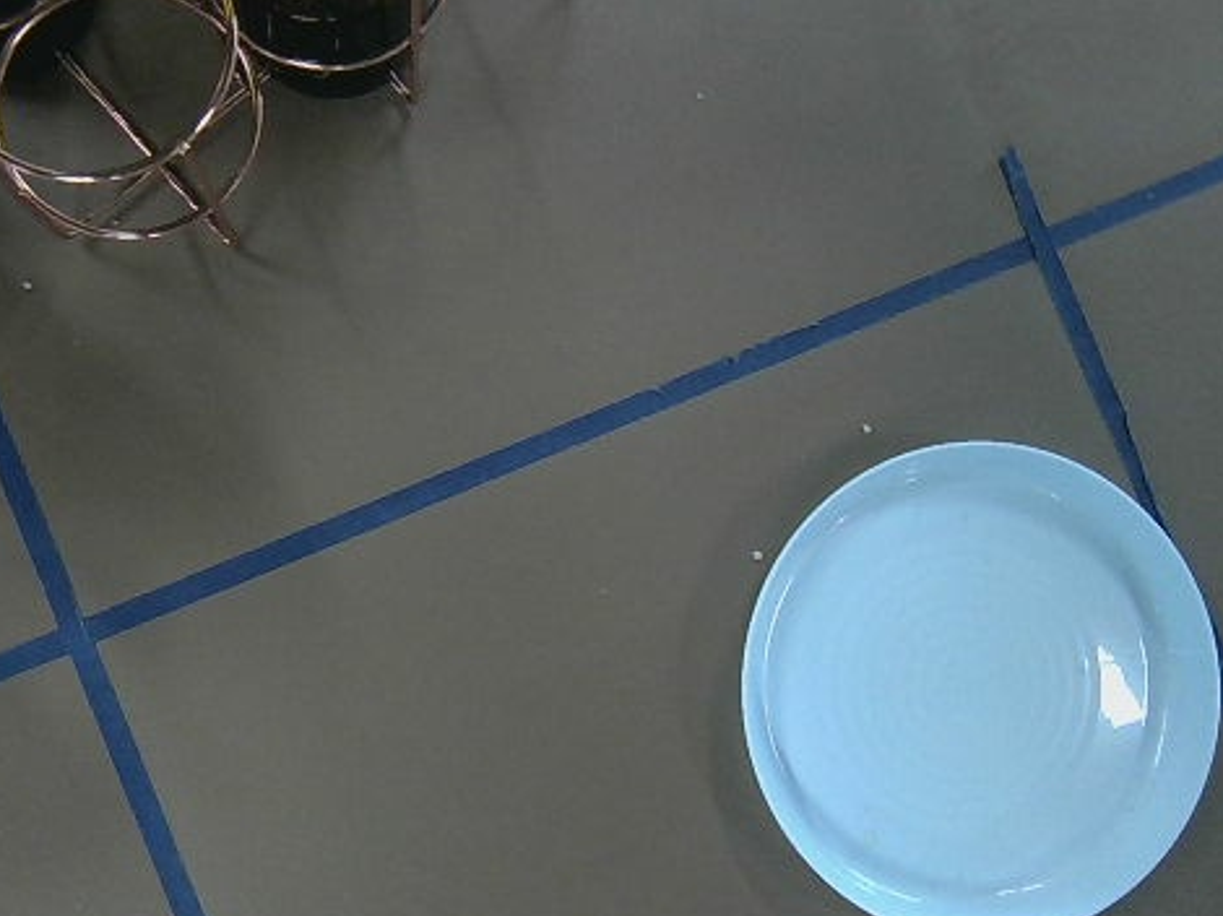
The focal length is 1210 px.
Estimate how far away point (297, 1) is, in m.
0.381
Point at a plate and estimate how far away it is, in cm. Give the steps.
Pixel: (984, 651)
Opposite edges: (742, 692), (1219, 692)
Span in the image = 1219 - 742 = 477 px
True span: about 18.6 cm
Distance = focal length * true span / span in the image = 1210 * 18.6 / 477 = 47.2 cm
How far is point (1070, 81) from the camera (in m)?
0.482
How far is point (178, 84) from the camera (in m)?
0.451
